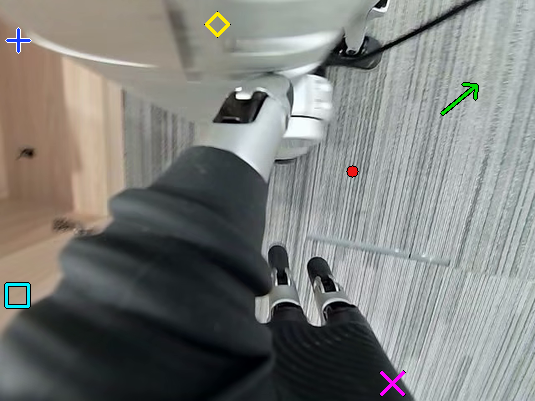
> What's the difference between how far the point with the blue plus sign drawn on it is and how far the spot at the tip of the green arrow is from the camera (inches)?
5.1
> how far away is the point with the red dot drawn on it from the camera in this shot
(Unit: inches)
22.1
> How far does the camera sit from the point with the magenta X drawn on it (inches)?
2.7
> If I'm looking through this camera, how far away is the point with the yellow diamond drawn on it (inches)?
4.0
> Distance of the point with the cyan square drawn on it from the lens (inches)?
15.5
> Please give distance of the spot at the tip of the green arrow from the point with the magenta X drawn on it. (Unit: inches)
23.2
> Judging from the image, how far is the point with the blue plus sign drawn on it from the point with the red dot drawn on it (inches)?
32.5
